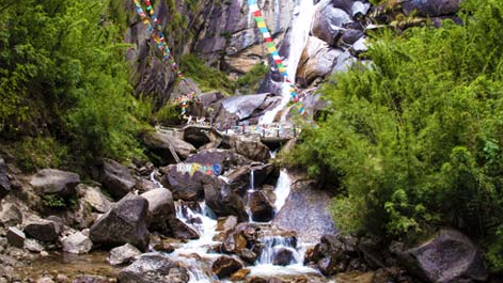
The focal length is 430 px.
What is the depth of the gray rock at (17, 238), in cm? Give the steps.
Opposite edges: (15, 227), (15, 247)
Physical span ≈ 27.9 cm
Span in pixels = 247 − 227 = 20 px
Distance from the camera = focal length × physical span ÷ span in pixels = 430 × 27.9 ÷ 20 = 599.9 cm
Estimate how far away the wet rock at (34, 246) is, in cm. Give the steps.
Opposite edges: (23, 244), (43, 248)
Physical span ≈ 29.4 cm
Span in pixels = √((43 − 23)² + (248 − 244)²) = 20 px
Distance from the camera = focal length × physical span ÷ span in pixels = 430 × 29.4 ÷ 20 = 632.1 cm
